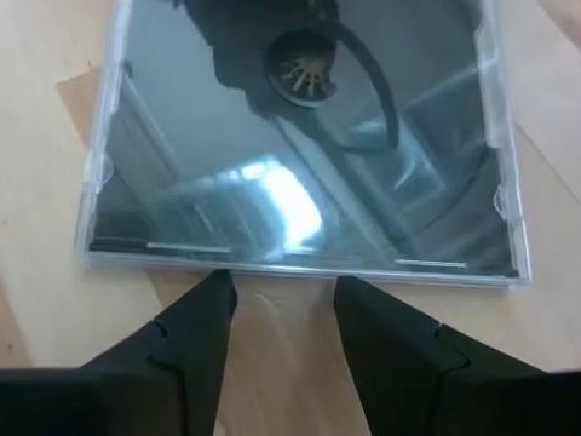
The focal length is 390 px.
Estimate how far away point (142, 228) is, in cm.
10.4
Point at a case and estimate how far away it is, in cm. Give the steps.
Pixel: (301, 153)
Opposite edges: (91, 142), (513, 142)
Apparent size = 513 - 91 = 422 px
True size ≈ 12.4 cm
Depth = focal length × true size / apparent size = 390 × 12.4 / 422 = 11.5 cm
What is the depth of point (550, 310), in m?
0.108
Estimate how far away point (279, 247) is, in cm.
10.6
